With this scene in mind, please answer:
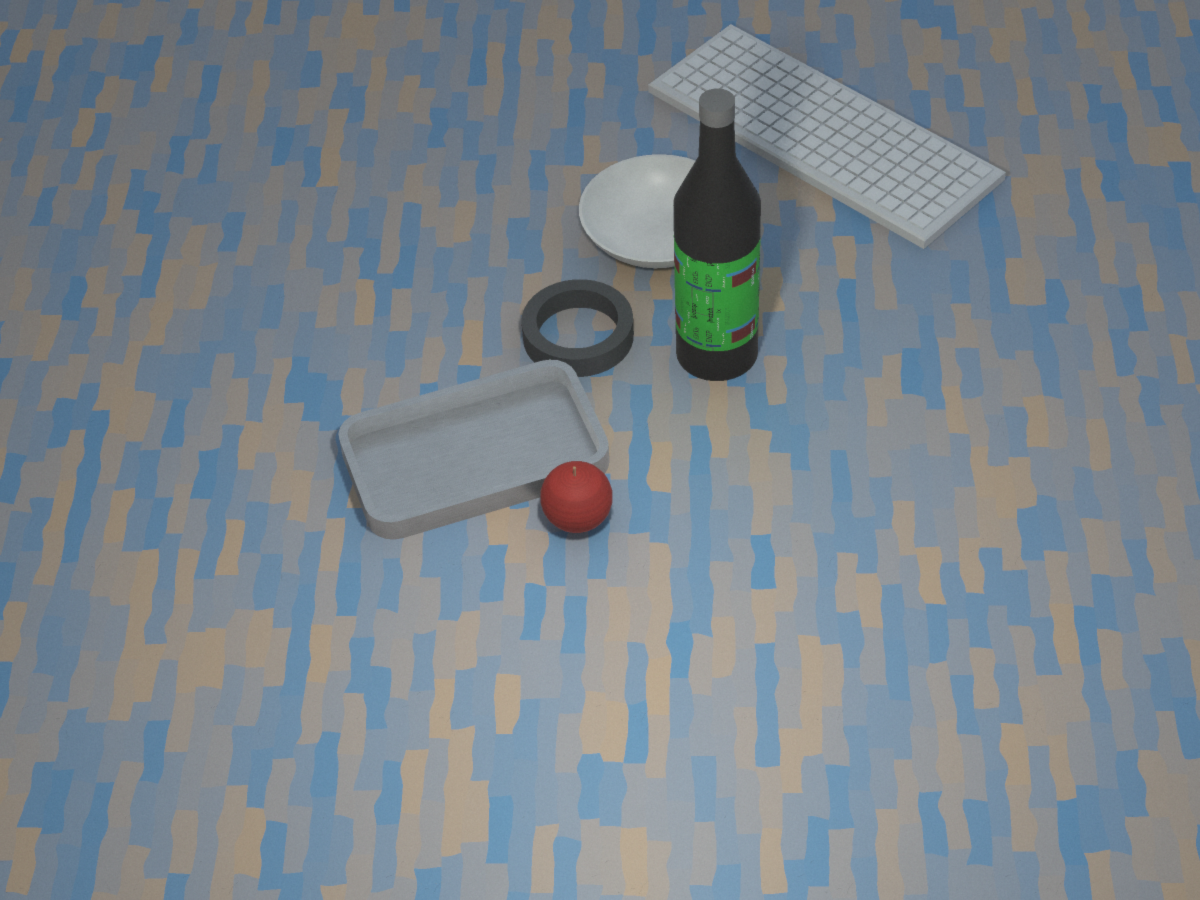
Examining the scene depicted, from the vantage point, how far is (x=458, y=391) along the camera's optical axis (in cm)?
202.2

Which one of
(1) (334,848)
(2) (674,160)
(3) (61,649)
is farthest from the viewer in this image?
(2) (674,160)

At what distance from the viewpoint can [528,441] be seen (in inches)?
78.98

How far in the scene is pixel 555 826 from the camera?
68.74 inches

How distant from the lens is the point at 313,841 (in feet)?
5.727

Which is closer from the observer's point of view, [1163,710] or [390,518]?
[1163,710]

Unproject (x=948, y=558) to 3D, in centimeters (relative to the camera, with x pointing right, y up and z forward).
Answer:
(29.7, -9.2, 190.4)

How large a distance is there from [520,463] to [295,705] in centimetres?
31.0

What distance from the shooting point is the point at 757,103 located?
7.477 ft

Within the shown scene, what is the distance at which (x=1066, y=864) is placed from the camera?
1.706 m

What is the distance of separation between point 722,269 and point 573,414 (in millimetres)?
199

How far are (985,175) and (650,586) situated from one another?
23.24 inches

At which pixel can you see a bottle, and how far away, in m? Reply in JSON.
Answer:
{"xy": [717, 252], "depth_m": 1.926}

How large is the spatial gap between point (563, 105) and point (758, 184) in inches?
9.22

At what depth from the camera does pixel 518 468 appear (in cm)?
198.6

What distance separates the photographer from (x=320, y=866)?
1.731 m

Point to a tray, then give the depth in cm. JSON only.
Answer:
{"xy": [469, 447], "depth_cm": 200.4}

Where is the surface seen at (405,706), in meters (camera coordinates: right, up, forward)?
(-0.159, -0.210, 1.826)

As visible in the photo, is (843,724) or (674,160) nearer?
(843,724)
